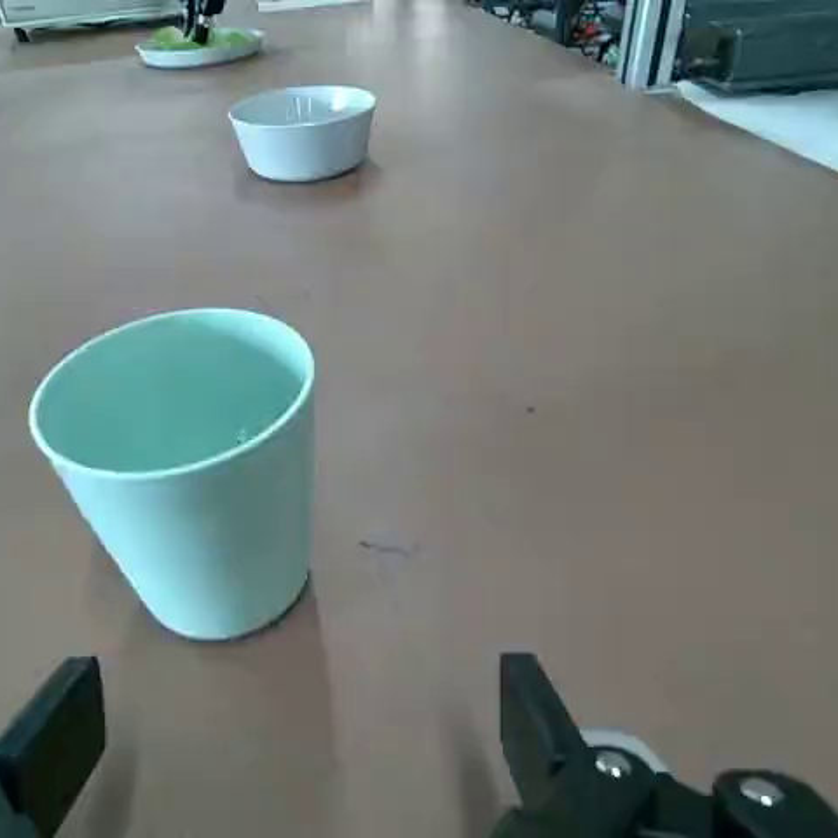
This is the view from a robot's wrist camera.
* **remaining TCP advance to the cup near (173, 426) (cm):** 7
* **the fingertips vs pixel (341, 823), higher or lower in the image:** higher
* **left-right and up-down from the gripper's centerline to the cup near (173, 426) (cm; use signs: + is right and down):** (-5, -4)
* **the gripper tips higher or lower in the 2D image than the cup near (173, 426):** lower
